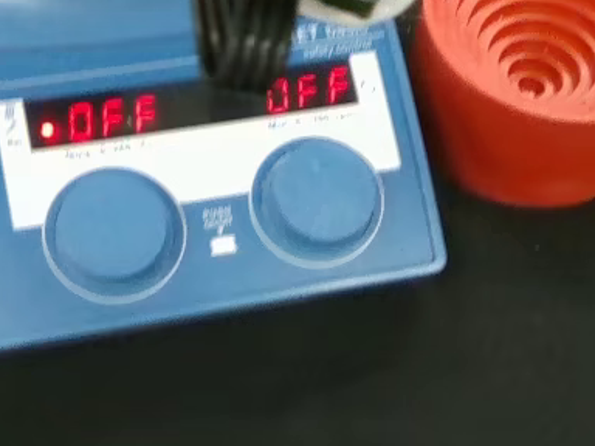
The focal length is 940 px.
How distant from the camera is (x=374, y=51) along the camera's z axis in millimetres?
302

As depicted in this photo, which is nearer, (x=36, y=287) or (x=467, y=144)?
(x=36, y=287)

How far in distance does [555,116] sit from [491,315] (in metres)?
0.069

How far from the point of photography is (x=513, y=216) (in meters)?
0.340

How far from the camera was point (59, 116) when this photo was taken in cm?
28.1

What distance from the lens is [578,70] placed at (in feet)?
1.118

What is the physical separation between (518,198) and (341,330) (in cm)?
8.2

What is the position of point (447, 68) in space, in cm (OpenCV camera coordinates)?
(4.9, -5.1, 31.6)

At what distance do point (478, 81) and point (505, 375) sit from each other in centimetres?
9.6

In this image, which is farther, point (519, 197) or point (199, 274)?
point (519, 197)

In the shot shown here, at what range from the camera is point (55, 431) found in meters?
0.285

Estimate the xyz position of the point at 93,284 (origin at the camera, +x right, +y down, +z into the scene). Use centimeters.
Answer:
(-5.8, 1.7, 26.6)

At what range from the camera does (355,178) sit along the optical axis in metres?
0.282

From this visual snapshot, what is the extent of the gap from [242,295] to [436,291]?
0.262ft

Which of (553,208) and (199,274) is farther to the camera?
(553,208)

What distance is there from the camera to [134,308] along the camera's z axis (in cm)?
26.8

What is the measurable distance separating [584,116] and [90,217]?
15.6 cm

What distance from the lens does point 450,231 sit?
13.12 inches

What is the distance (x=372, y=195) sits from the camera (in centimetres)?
28.1

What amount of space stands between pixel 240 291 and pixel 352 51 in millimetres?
85

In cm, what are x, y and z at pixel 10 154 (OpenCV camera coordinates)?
(-8.3, -2.0, 27.6)
